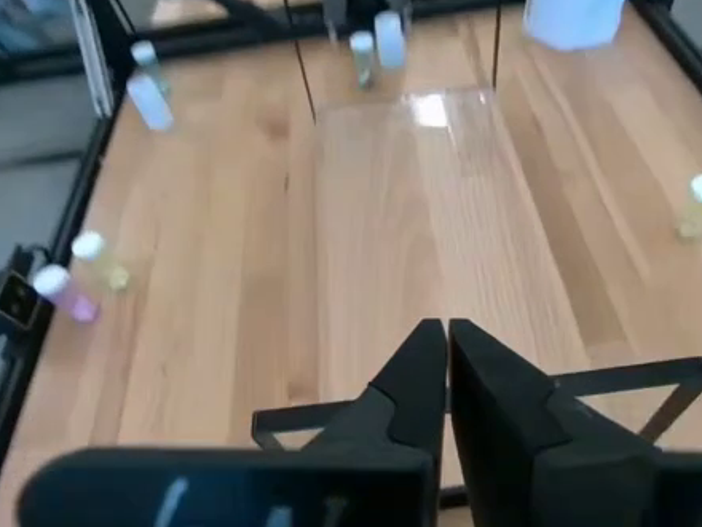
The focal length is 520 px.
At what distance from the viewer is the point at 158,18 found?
862mm

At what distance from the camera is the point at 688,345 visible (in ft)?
1.288

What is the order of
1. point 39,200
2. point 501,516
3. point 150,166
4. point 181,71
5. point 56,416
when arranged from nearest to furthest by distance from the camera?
1. point 501,516
2. point 56,416
3. point 150,166
4. point 181,71
5. point 39,200

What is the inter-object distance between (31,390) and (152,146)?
0.320m

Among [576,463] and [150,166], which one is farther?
[150,166]

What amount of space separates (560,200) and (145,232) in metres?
0.437

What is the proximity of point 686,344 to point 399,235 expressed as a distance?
25.2cm

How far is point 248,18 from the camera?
2.465 ft

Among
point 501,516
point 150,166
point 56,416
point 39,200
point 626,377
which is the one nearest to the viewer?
point 501,516

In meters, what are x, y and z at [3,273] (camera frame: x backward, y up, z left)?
(-0.495, -0.009, 0.315)

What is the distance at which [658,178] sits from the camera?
19.58 inches

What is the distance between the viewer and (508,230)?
43.7 cm

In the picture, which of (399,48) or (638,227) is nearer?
(638,227)

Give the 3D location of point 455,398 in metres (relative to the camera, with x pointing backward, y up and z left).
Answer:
(-0.098, -0.026, -0.020)

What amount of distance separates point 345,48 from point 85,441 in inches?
22.51

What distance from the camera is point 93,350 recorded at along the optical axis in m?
0.494

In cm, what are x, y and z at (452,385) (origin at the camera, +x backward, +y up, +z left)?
(-9.8, -2.3, -2.0)

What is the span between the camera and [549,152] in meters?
0.543

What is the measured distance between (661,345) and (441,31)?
52.4 cm

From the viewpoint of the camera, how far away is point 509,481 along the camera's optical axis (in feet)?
0.225

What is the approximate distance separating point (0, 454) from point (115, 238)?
0.744 feet

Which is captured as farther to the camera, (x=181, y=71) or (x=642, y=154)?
(x=181, y=71)

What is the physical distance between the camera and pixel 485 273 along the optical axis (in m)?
0.416
